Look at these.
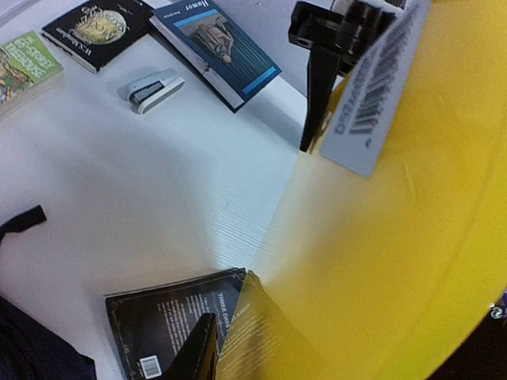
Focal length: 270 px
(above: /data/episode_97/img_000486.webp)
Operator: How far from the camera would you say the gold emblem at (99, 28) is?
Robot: 39.0 centimeters.
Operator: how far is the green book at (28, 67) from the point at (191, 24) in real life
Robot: 32.3 centimeters.
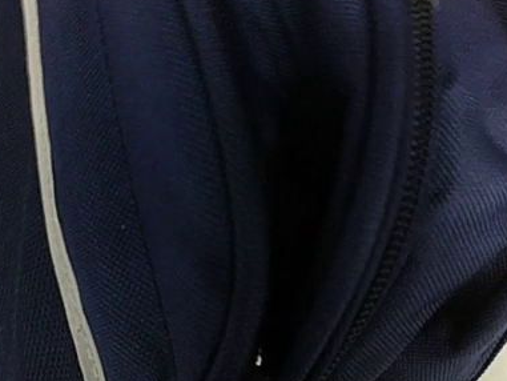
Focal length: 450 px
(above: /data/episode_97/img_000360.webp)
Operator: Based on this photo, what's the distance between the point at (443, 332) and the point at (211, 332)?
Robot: 6.6 centimeters.
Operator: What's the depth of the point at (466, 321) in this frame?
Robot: 11.9 centimeters.
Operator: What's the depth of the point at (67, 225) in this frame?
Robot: 11.9 centimeters.
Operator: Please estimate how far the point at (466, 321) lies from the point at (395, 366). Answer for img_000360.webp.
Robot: 2.5 centimeters.
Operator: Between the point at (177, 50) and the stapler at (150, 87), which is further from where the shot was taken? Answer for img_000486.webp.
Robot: The point at (177, 50).
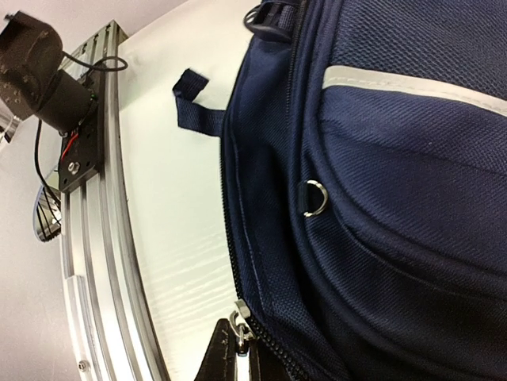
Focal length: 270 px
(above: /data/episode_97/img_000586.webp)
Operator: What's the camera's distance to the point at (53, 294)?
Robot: 22.1 centimeters.
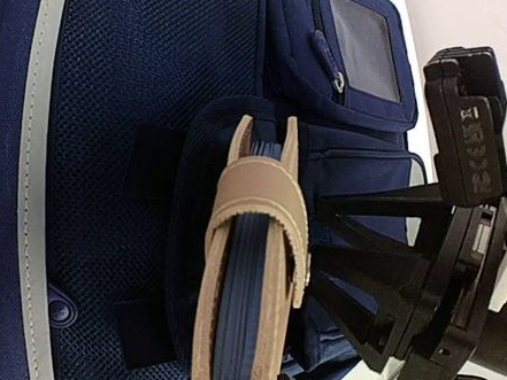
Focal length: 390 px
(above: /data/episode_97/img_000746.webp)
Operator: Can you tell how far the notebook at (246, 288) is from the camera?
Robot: 7.6 centimeters.
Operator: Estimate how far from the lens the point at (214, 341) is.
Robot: 7.2 centimeters.
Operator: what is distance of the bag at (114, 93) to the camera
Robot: 13.5 centimeters.
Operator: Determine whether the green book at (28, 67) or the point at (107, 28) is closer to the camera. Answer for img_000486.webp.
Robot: The green book at (28, 67).
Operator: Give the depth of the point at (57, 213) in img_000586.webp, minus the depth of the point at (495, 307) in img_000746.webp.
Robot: 12.6 centimeters.
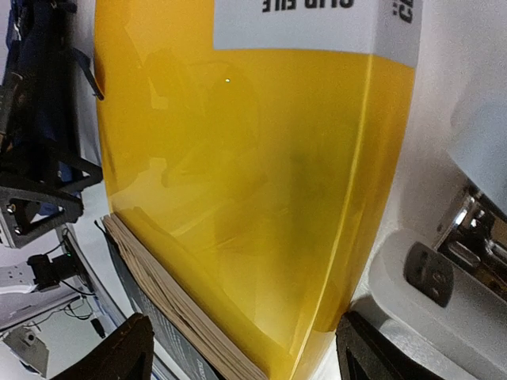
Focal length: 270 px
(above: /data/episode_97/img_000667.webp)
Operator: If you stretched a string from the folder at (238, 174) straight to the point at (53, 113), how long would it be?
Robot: 29.0 centimeters.
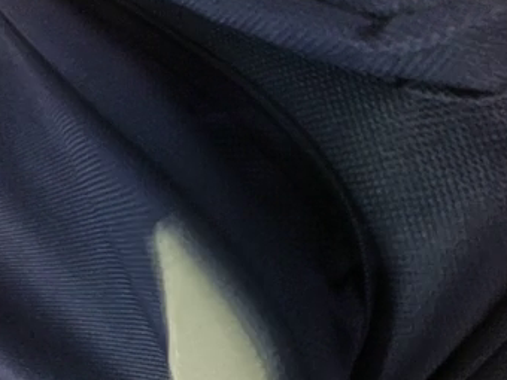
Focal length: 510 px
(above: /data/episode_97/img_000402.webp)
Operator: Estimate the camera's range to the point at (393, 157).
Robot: 8.4 centimeters.
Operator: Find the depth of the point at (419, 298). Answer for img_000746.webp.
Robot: 14.0 centimeters.
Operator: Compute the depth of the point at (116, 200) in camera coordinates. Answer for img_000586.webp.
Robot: 23.4 centimeters.
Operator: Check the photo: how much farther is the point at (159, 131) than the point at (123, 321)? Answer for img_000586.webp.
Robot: 6.9 centimeters.
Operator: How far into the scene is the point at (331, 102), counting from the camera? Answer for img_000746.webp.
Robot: 21.6 centimeters.
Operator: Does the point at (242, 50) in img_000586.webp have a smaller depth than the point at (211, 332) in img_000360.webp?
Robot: No.
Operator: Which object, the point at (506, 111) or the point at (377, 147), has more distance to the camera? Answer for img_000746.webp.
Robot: The point at (377, 147).
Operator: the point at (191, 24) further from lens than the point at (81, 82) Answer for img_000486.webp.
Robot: Yes.
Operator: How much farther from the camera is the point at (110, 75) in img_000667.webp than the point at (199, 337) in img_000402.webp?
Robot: 8.7 centimeters.
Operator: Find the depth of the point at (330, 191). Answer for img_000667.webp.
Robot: 7.1 centimeters.
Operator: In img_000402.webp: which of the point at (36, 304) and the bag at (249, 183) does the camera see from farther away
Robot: The point at (36, 304).
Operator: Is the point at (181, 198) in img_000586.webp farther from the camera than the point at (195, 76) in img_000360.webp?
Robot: Yes.
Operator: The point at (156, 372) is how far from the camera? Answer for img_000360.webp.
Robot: 10.6 centimeters.
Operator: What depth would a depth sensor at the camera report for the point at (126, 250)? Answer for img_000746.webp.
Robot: 14.1 centimeters.
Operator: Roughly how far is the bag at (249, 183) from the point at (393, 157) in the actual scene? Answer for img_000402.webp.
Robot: 2.5 centimeters.
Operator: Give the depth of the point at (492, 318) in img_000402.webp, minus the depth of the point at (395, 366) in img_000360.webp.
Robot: -2.2 centimeters.
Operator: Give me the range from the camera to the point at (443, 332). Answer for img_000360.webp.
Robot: 11.8 centimeters.
